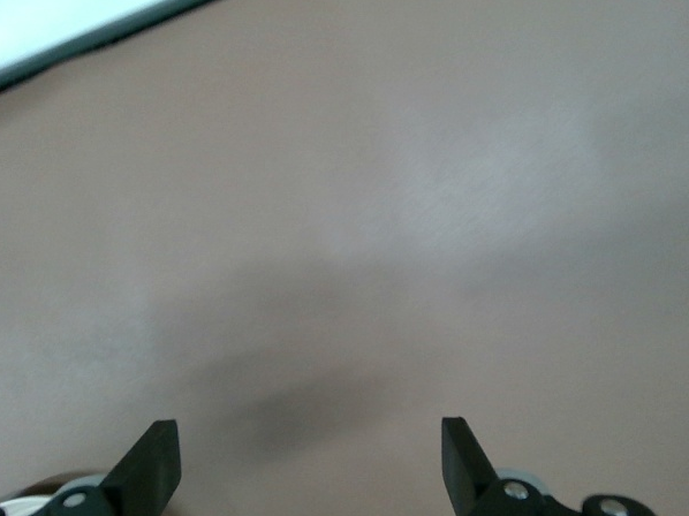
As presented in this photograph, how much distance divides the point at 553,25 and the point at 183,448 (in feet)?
1.347

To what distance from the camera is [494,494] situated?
4.05 inches

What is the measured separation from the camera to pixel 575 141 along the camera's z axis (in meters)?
0.313

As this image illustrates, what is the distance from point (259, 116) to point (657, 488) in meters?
0.390

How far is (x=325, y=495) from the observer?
329mm

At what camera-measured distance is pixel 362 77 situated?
32.2cm

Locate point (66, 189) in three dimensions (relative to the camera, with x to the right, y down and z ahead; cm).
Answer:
(-21.3, -5.3, 33.8)

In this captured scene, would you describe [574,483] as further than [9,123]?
No

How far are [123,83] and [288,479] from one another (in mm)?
323

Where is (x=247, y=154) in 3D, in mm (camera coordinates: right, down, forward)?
(-72, -76, 329)

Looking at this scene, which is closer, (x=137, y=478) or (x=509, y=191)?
(x=137, y=478)

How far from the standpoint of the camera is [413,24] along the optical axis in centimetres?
32.0

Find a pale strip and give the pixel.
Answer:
(61,19)

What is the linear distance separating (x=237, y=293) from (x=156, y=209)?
0.089 meters

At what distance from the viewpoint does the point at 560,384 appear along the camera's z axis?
0.316m

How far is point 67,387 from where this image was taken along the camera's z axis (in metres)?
0.341

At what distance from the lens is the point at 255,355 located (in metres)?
0.331

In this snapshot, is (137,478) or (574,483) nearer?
(137,478)
